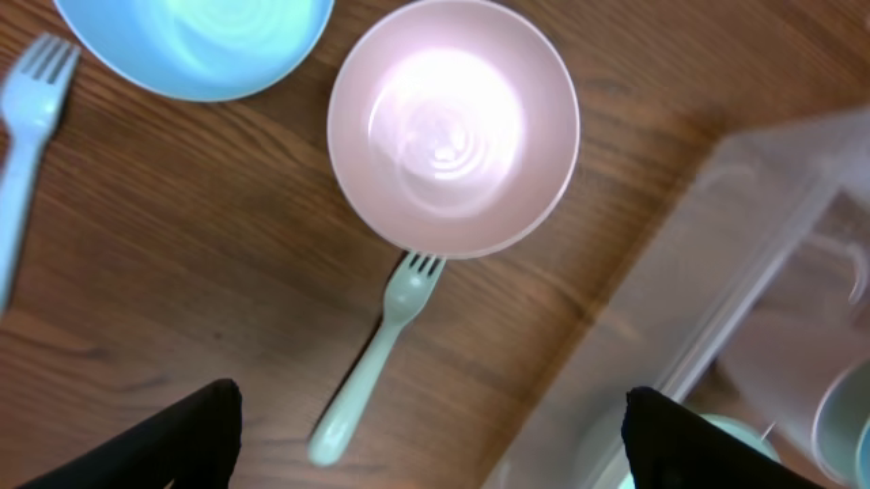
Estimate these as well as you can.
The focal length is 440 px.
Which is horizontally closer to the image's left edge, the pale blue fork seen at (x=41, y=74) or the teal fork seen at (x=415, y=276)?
the pale blue fork

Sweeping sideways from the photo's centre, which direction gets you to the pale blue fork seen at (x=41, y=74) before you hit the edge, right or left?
left

